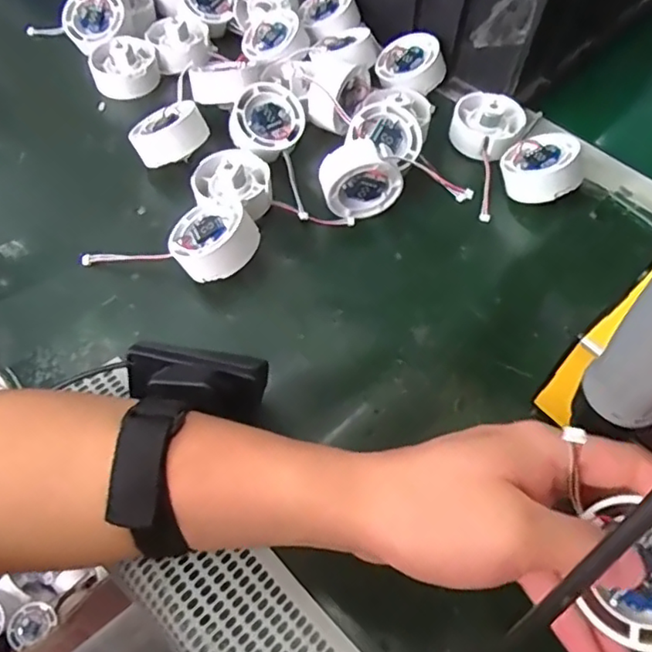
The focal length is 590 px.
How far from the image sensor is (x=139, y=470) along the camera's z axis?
250 mm

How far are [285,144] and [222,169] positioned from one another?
2.42 inches

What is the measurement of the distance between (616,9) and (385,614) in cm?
54.7

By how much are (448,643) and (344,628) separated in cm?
4.7

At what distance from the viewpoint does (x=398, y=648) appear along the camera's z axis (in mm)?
282

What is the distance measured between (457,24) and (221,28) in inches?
8.53

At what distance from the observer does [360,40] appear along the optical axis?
48.3cm

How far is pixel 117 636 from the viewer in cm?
49.1

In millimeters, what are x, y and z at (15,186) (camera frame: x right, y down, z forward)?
(-236, -106, 443)

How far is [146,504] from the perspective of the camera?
9.68 inches

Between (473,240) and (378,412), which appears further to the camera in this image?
(473,240)

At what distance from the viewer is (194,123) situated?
1.391 ft

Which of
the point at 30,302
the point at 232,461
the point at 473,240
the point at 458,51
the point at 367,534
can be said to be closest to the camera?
the point at 367,534

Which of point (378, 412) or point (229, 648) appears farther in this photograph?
point (378, 412)

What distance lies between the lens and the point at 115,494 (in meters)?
0.249

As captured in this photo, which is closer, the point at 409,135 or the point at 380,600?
the point at 380,600

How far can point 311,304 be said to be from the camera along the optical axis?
38.7cm

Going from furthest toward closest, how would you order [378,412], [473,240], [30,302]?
[473,240], [30,302], [378,412]

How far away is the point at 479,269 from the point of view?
0.405m

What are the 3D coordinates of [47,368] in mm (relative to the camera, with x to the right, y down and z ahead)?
(-165, 25, 352)

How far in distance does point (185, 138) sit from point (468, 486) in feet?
1.059

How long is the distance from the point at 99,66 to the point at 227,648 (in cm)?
44.1

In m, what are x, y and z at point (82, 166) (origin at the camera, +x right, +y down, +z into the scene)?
(-0.191, -0.125, 0.457)
